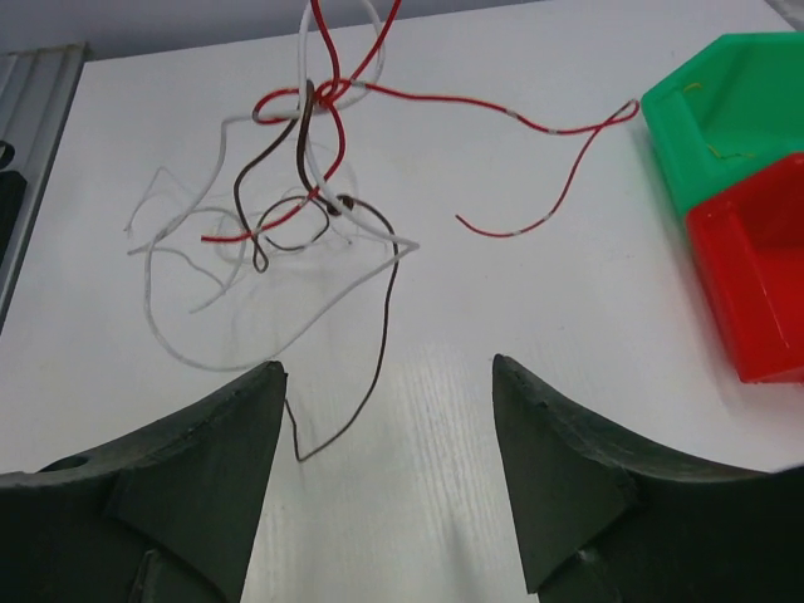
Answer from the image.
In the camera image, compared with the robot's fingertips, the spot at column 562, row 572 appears lower.
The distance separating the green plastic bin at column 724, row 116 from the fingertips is 38.7 cm.
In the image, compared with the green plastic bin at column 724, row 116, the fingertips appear lower.
